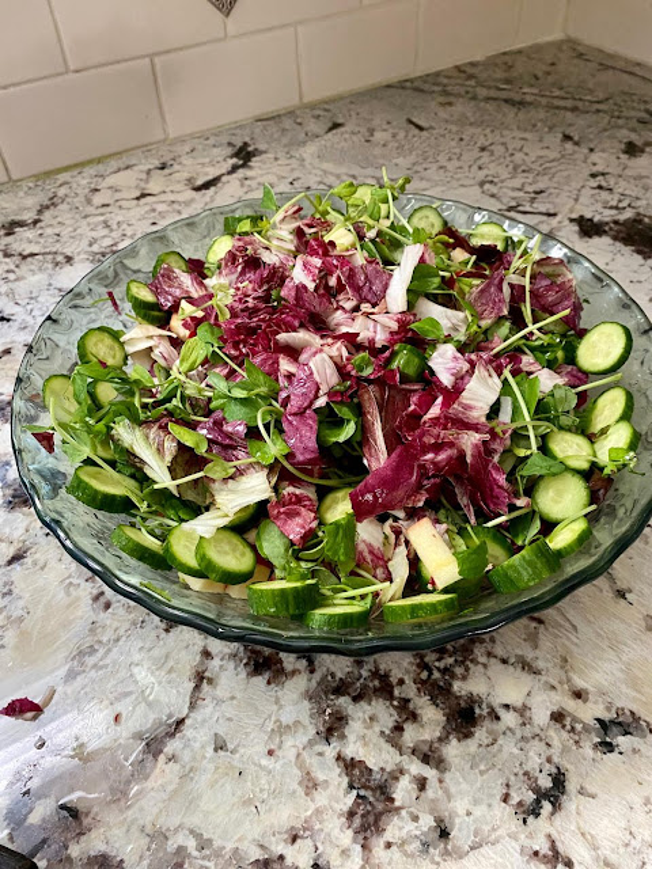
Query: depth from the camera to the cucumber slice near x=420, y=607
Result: 57 centimeters
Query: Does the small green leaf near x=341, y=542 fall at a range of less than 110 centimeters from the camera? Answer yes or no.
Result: yes
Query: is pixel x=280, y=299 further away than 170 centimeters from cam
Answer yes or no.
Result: no
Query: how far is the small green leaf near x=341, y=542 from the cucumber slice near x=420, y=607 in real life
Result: 6 centimeters
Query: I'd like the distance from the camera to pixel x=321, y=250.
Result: 73 centimeters
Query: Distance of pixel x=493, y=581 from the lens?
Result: 59 centimeters
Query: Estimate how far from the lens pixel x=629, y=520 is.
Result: 61 centimeters
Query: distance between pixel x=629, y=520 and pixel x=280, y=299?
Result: 26 centimeters
